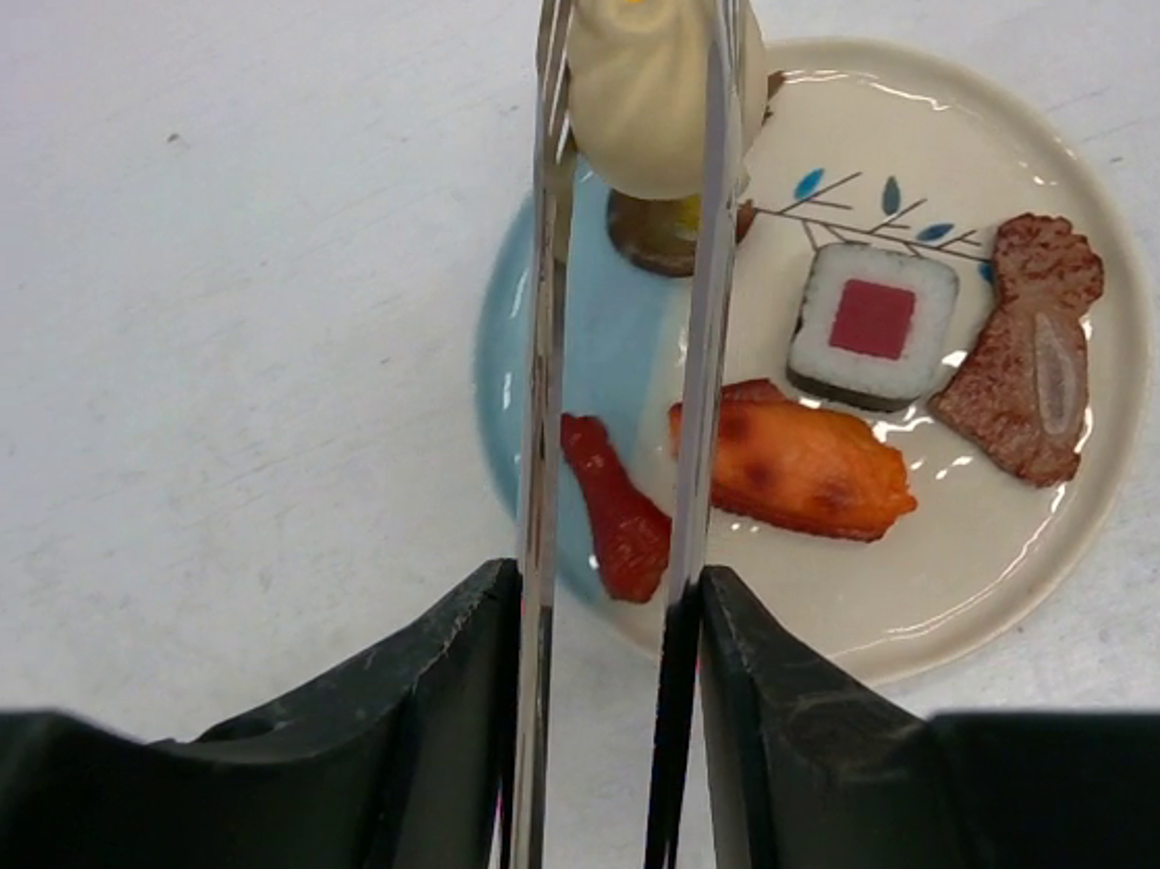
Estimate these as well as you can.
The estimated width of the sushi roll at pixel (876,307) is 4.1 centimeters.
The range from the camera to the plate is 26.0 centimeters.
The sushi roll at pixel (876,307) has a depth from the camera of 23.2 centimeters.
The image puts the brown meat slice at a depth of 23.8 centimeters.
